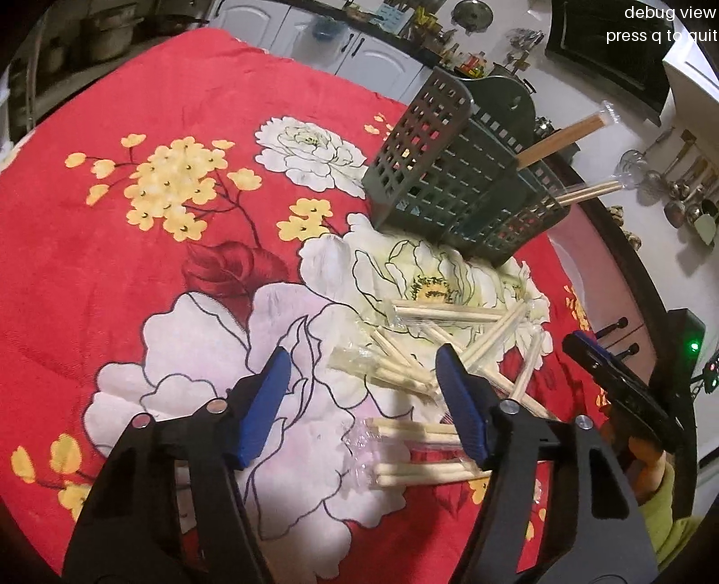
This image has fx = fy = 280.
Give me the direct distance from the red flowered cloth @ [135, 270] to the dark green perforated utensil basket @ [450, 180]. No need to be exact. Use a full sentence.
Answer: The straight-line distance between the red flowered cloth @ [135, 270] and the dark green perforated utensil basket @ [450, 180] is 197 mm.
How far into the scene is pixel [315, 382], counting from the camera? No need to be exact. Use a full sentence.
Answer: The distance between the lens and pixel [315, 382] is 116 mm.
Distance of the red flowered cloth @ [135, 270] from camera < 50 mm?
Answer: No
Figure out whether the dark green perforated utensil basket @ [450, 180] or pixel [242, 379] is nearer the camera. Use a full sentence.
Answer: Of pixel [242, 379] and the dark green perforated utensil basket @ [450, 180], the one in front from the camera's view is pixel [242, 379].
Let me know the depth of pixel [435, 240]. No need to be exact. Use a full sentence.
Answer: Pixel [435, 240] sits 230 mm from the camera.
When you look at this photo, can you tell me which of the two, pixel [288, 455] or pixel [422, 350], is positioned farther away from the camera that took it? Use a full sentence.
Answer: As for pixel [288, 455] and pixel [422, 350], the farther away is pixel [422, 350].
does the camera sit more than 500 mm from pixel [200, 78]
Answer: No
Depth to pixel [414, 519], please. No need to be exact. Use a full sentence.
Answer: The z-distance from the camera to pixel [414, 519] is 97 mm.
